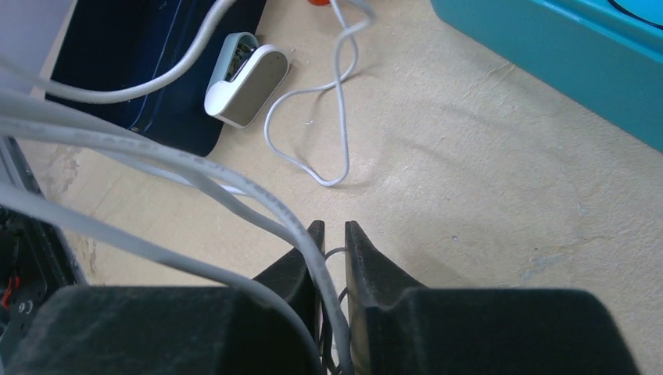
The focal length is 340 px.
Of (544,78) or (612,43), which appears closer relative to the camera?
(612,43)

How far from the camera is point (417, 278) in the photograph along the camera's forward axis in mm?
169

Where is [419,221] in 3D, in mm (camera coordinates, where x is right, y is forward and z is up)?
(42, 174, -15)

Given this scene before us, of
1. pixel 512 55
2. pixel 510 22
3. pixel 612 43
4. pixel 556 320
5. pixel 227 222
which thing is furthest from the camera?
pixel 227 222

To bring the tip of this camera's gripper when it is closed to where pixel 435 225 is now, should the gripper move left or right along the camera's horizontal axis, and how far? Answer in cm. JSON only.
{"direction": "right", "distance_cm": 5.0}

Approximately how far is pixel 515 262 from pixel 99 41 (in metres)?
0.410

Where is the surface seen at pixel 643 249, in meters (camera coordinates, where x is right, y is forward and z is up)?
(0.117, 0.128, -0.022)

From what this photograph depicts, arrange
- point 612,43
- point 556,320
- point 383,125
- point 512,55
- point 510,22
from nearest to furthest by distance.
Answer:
point 556,320 → point 612,43 → point 510,22 → point 512,55 → point 383,125

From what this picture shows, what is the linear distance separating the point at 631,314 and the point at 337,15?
22.6 centimetres

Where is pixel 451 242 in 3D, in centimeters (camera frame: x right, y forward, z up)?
(5.5, 16.4, -2.4)

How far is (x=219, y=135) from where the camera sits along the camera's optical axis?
267 millimetres

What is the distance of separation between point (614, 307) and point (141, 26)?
0.452 m

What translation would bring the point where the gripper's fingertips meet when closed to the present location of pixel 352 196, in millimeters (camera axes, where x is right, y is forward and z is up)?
(10, 47, 13)

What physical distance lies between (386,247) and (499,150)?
0.074m

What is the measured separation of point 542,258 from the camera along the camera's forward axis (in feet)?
0.474

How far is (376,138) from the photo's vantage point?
0.643ft

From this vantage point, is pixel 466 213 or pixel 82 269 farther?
pixel 82 269

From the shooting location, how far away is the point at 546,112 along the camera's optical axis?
0.154 meters

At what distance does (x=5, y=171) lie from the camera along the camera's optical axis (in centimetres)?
49.4

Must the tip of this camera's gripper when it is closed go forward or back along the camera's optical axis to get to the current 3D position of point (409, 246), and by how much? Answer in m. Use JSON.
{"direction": "forward", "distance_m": 0.025}

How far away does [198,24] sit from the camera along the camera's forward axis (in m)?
0.232

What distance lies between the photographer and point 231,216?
24.3 centimetres

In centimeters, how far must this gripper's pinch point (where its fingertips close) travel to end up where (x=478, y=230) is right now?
6.9

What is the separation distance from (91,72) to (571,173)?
41.1 cm

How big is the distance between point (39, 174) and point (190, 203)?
0.317m

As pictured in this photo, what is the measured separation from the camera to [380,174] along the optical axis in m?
0.191

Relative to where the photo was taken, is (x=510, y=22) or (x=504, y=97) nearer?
(x=510, y=22)
